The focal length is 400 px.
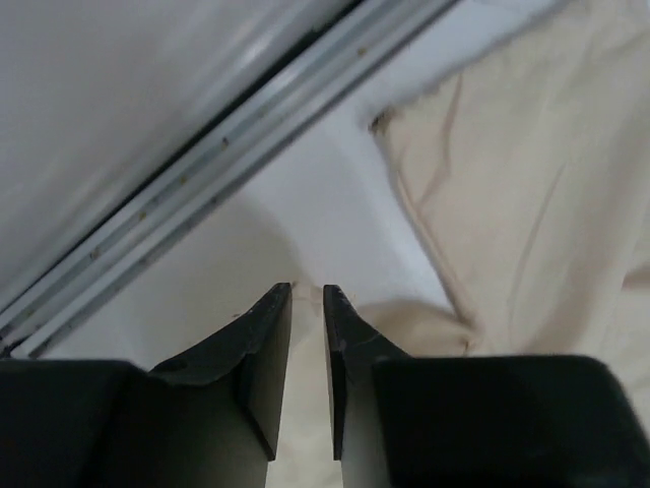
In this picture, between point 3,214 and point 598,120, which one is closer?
point 3,214

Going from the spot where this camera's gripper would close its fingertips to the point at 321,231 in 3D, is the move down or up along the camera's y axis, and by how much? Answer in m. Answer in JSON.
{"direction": "up", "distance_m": 0.031}

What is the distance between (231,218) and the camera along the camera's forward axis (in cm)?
31.7

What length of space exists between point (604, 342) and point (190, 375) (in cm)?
37.0

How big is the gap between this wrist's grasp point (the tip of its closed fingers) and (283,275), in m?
0.174

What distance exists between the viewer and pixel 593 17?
0.965 ft

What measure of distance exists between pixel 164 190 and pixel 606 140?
349mm

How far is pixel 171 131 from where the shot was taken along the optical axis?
0.300 meters

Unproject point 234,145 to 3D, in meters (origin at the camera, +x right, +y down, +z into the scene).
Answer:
(-0.074, -0.082, 0.313)

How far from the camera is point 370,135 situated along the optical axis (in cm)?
30.7

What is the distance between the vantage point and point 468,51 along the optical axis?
0.298m

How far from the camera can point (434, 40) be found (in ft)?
0.980

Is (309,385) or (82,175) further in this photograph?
(309,385)

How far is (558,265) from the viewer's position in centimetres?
31.7

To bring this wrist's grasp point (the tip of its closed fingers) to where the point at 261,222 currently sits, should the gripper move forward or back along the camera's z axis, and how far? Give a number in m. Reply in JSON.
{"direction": "forward", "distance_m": 0.167}

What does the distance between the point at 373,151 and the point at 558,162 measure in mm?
145

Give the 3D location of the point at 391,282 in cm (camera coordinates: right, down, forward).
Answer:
(5.1, 2.6, 32.1)

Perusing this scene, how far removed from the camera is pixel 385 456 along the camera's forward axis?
1.39 inches

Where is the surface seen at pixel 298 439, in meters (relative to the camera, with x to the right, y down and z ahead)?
(-0.025, 0.162, 0.338)

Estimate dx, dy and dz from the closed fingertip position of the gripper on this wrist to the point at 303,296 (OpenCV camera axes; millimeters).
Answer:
(-14, 22, 173)

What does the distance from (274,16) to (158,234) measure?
0.613 feet

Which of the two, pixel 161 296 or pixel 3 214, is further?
pixel 161 296

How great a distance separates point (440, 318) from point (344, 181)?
0.437 ft

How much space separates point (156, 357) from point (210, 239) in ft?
0.362

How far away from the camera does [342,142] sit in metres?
0.308
